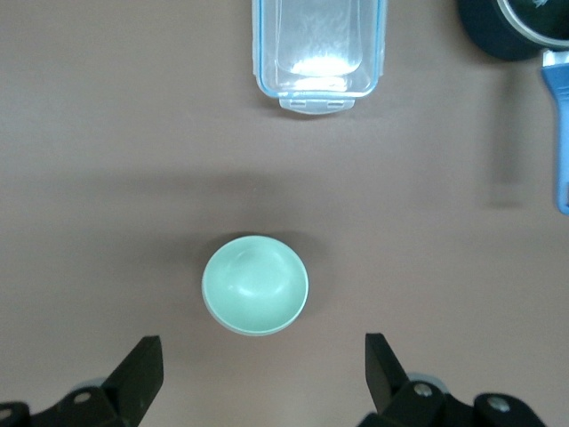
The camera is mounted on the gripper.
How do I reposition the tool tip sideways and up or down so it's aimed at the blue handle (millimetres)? right by 286 mm and up by 175 mm
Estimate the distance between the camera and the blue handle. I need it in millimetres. about 348 mm
